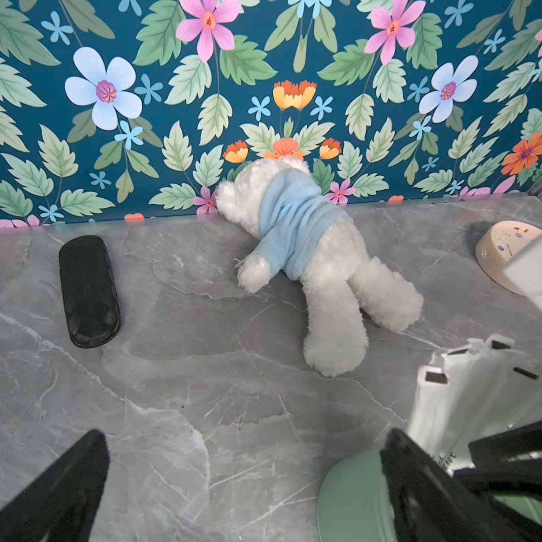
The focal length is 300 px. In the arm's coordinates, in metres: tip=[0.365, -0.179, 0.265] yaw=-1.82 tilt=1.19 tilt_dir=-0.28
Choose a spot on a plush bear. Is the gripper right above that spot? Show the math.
Plush bear: at (311, 243)
Spot straight below the gripper: (225, 519)
Gap right in the picture ≈ 0.088 m
Gap up in the picture ≈ 0.245 m
Picture right, in the arm's axes = (cos(yaw), sin(yaw)) = (cos(-1.82), sin(-1.82)) = (-0.247, -0.969)
Picture up, in the arm's axes = (-sin(yaw), cos(yaw)) = (0.969, -0.247)
Move = gap right × picture right + gap up × picture up = 0.088 × (-0.247, -0.969) + 0.245 × (0.969, -0.247) = (0.216, -0.146) m
Goal = tip + move = (0.365, -0.179) + (0.216, -0.146) = (0.581, -0.325) m
Distance to move = √(0.216² + (-0.146)²) = 0.261 m
Lined up (within 0.02 m)? 0.261 ≥ 0.02, so no
